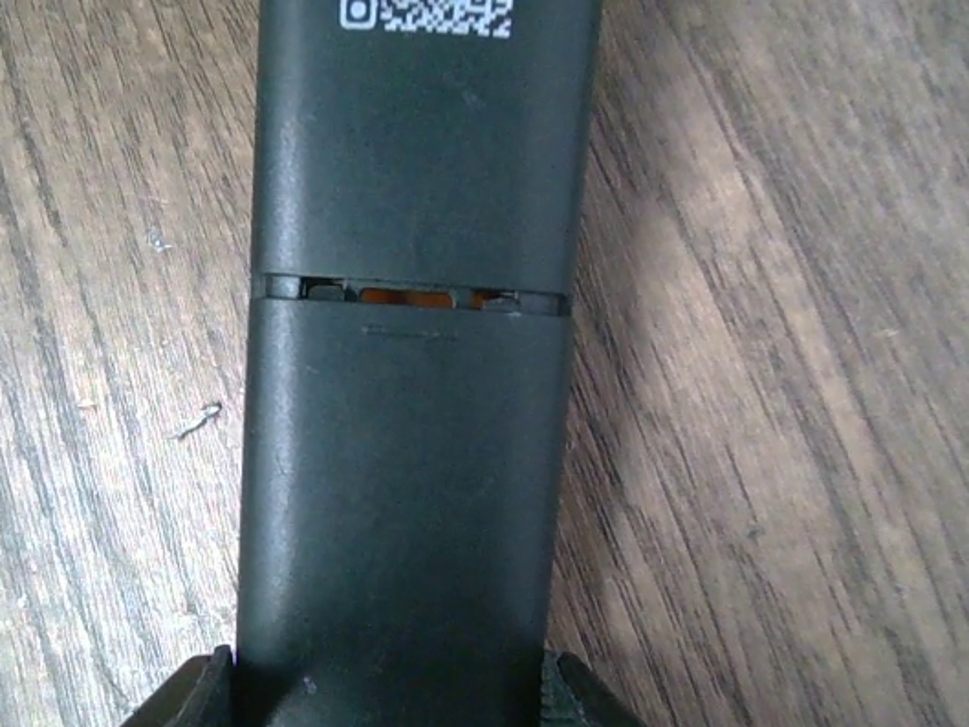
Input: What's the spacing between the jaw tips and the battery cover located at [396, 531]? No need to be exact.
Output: That's about 3 centimetres.
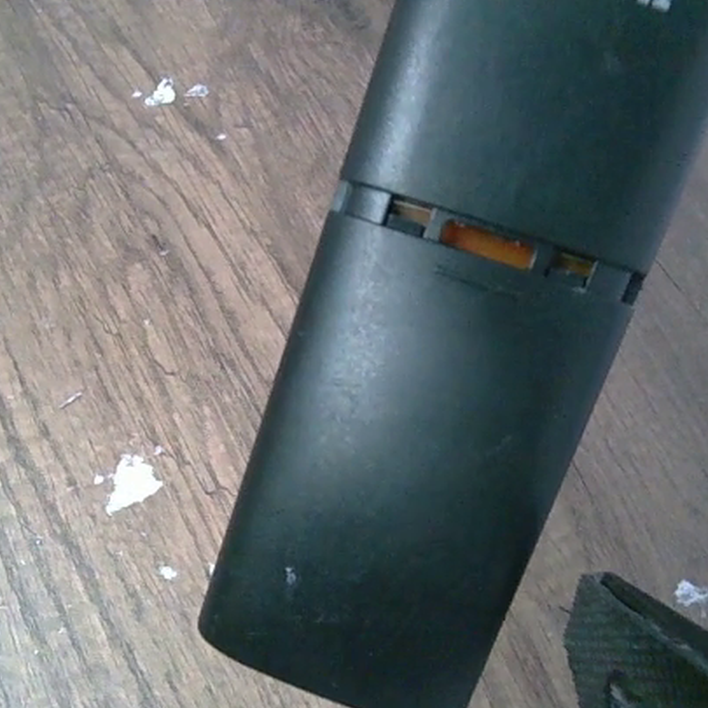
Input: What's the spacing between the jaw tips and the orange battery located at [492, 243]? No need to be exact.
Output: That's about 6 centimetres.
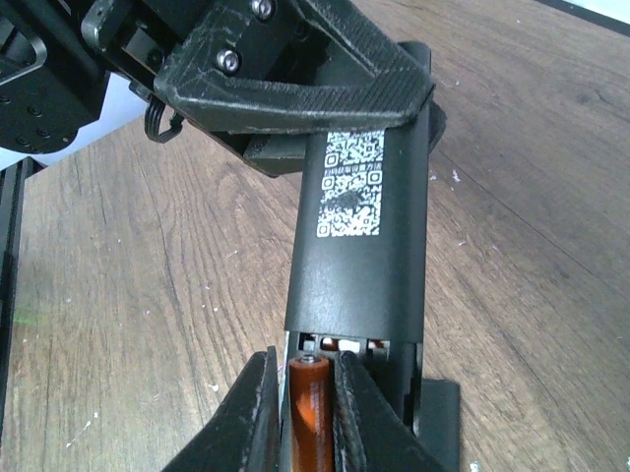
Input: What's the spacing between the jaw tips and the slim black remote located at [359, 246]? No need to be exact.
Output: That's about 3 centimetres.
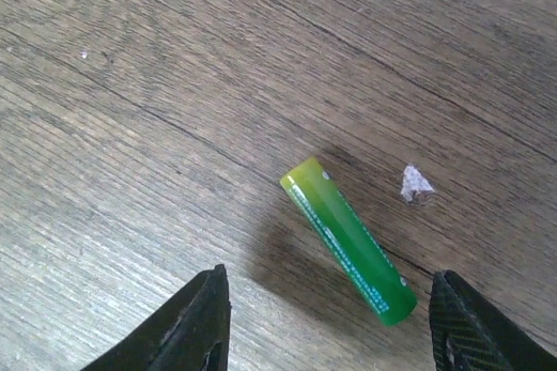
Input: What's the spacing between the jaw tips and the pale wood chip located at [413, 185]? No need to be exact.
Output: That's about 3 centimetres.
